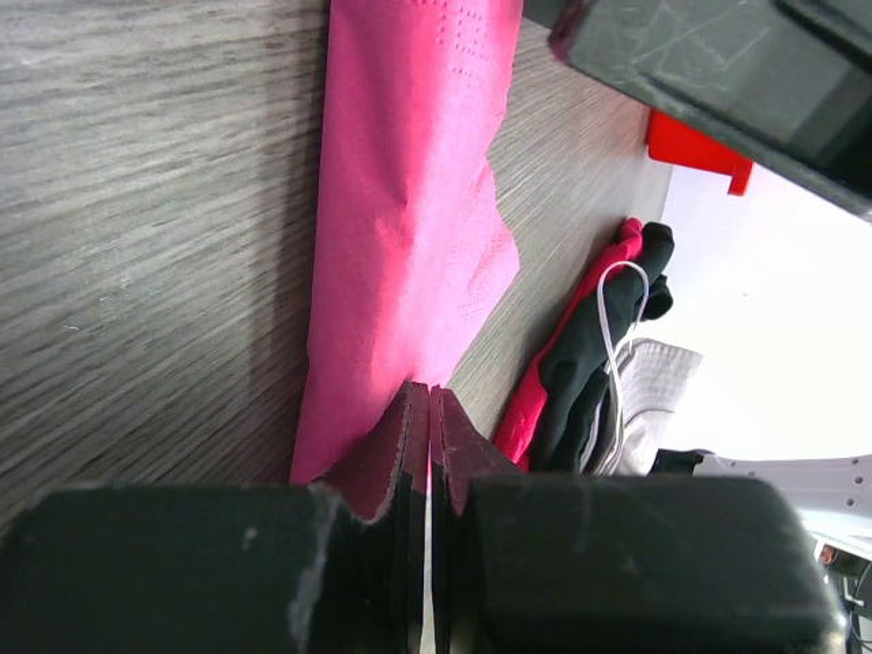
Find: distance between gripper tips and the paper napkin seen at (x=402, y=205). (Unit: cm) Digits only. 6.7
